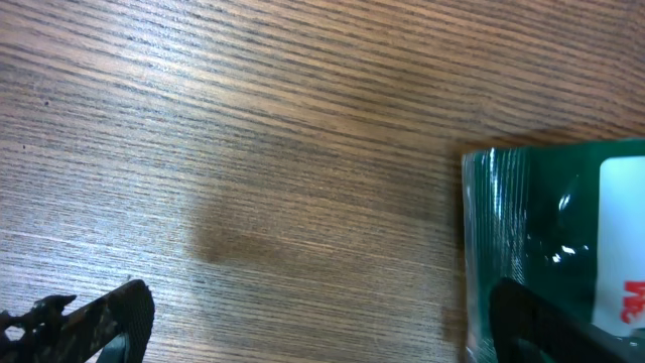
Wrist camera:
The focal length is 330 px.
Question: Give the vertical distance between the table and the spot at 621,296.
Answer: It's 0.8 in up.

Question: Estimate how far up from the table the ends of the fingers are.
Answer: The tips are 1.0 in up.

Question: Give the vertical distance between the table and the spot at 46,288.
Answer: It's 0.0 in up.

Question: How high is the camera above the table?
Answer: It's 4.3 in up.

